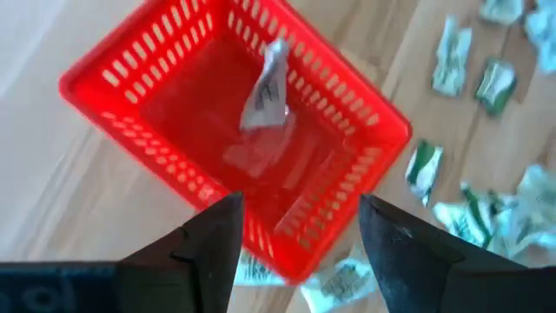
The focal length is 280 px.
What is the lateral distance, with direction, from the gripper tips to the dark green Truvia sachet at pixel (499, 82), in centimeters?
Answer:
18.3 centimeters to the right
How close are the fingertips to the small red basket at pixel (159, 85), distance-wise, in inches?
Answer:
5.2 inches
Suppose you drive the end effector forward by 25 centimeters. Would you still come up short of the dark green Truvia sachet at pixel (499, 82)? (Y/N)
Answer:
N
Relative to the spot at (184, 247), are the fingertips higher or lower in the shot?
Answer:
higher
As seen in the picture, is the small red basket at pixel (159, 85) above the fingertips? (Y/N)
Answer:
Y
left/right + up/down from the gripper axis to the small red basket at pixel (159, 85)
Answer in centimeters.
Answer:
8.9 centimeters to the left / 3.8 centimeters up
